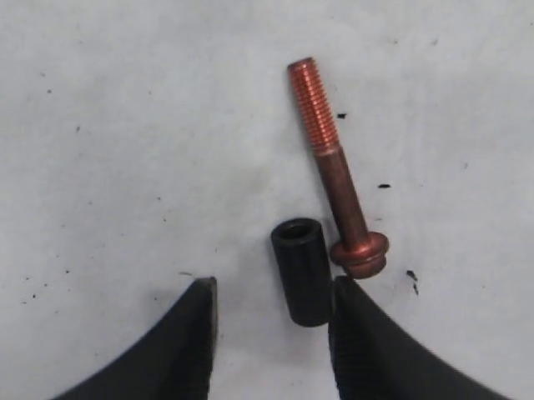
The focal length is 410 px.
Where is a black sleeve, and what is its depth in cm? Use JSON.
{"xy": [302, 270], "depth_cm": 14.1}
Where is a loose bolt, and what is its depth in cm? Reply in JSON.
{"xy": [333, 162], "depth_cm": 13.3}
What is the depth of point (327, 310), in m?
0.148
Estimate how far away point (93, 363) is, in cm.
16.6
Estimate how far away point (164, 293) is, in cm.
15.7
